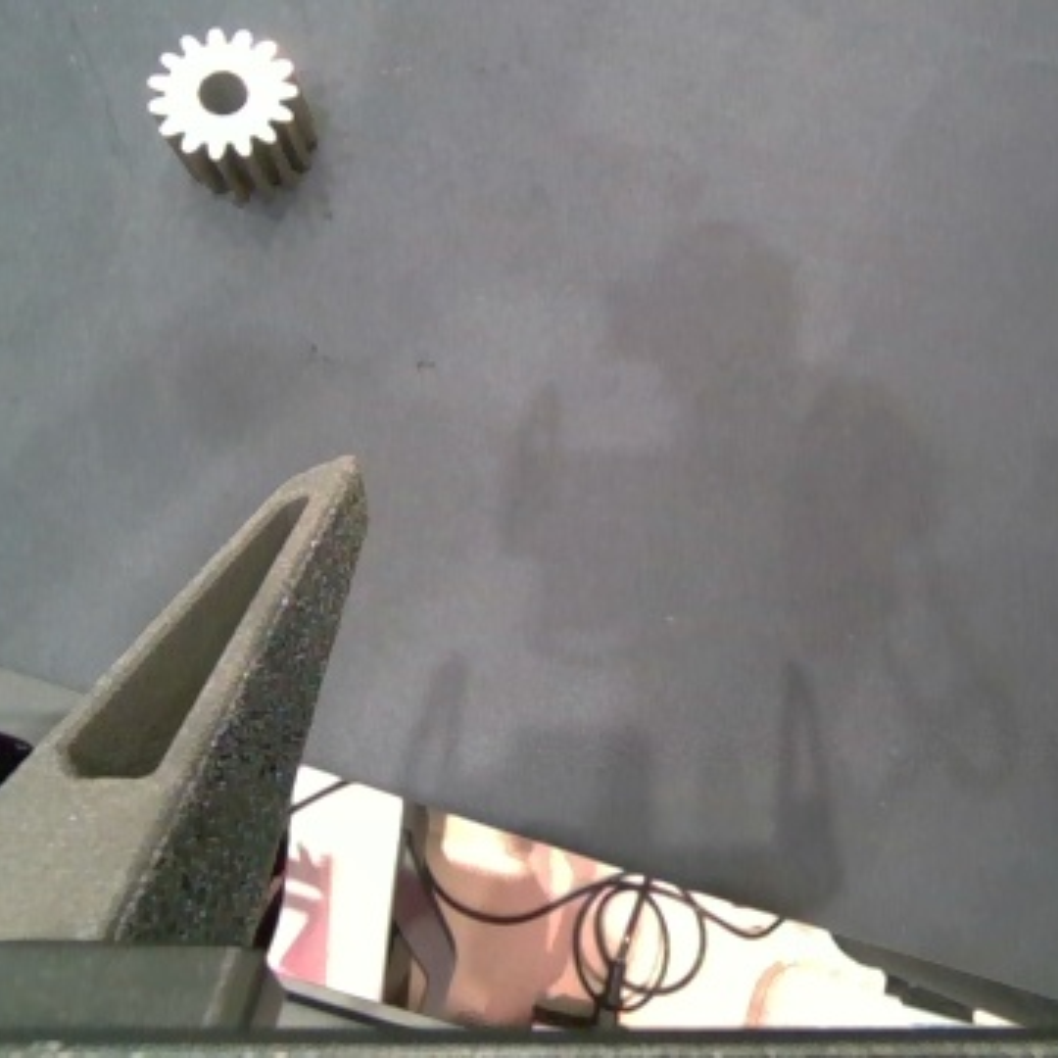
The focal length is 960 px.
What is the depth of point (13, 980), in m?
0.06
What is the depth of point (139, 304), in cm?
28.9
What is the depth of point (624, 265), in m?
0.30
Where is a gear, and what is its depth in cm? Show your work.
Position in the image: (230, 107)
Edges: (167, 137), (298, 87)
Apparent size = sqrt((298 - 167)**2 + (137 - 87)**2) = 140 px
Real size ~ 4.0 cm
Distance from the camera = focal length * real size / apparent size = 960 * 4.0 / 140 = 27.4 cm
